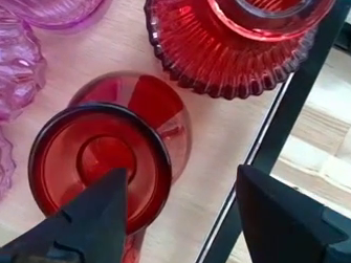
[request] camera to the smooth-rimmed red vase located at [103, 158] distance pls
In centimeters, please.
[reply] Approximately 11.0cm.
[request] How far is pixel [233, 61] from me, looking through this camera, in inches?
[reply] Close to 4.3in.
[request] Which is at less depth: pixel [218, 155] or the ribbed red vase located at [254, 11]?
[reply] The ribbed red vase located at [254, 11] is nearer.
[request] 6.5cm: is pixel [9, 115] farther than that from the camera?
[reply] Yes.
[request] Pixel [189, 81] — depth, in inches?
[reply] Looks like 4.5in.
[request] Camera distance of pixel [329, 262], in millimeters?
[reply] Roughly 62mm.
